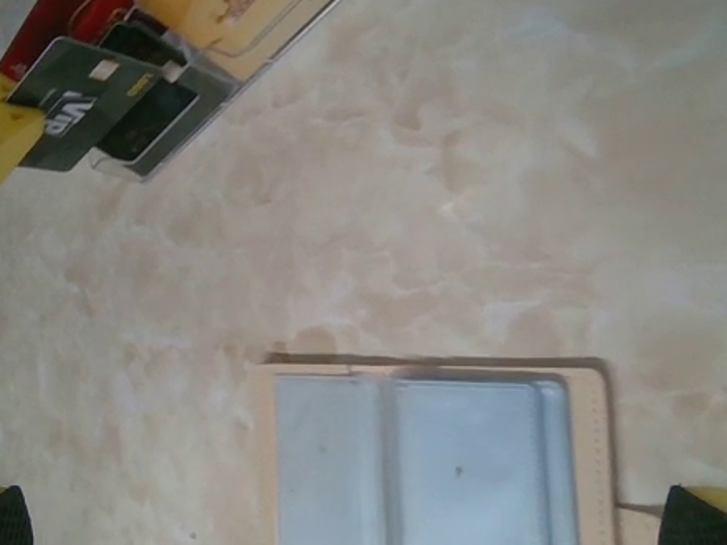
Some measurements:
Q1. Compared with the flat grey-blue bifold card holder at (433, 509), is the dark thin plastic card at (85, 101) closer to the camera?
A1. no

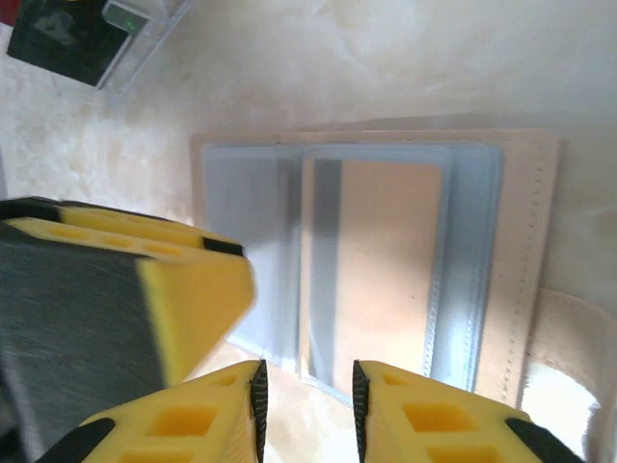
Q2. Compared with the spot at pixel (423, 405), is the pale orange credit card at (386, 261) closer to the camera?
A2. no

